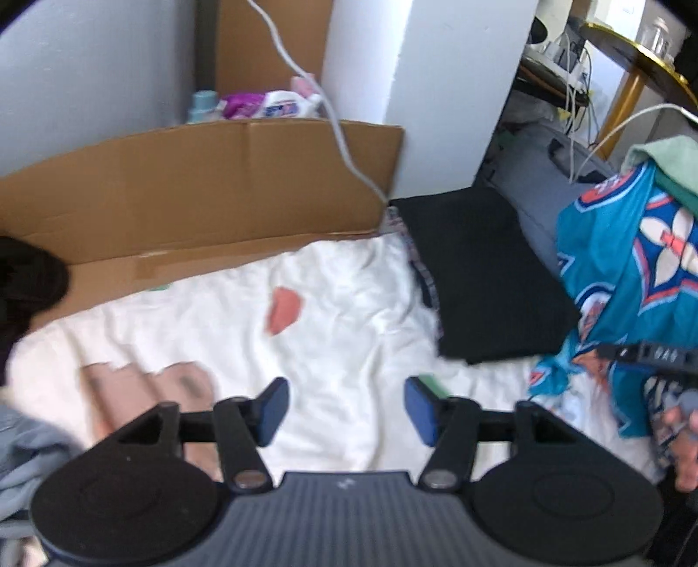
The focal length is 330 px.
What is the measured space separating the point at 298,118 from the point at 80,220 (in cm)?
40.2

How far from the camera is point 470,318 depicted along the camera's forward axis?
1.415ft

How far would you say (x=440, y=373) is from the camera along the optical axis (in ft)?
1.337

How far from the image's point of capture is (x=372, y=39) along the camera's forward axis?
38.4 centimetres

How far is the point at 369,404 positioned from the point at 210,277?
0.289 meters

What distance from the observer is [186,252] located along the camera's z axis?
1.631ft

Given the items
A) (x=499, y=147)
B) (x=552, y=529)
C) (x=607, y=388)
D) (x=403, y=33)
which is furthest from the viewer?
(x=499, y=147)

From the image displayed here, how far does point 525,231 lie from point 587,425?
1.421ft

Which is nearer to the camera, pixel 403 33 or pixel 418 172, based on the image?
pixel 403 33

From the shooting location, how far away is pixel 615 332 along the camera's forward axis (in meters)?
0.378

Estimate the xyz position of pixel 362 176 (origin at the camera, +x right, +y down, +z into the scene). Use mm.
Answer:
(24, -196, 452)

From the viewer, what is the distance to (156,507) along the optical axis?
0.045m

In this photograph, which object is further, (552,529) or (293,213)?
(293,213)

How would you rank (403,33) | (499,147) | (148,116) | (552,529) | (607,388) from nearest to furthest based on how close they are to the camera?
(552,529)
(403,33)
(148,116)
(607,388)
(499,147)

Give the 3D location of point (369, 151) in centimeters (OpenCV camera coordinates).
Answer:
(3.5, -23.2, 44.0)

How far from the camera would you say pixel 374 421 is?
13.88 inches

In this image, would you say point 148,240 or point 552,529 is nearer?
point 552,529

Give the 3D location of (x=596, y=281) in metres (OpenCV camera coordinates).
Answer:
(0.389, -0.041, 0.390)

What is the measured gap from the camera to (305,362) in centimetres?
39.1

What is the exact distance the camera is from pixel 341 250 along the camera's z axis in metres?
0.494

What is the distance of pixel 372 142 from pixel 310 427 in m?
0.394

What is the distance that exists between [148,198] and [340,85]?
41.5 cm

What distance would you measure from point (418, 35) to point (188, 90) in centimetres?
38.3
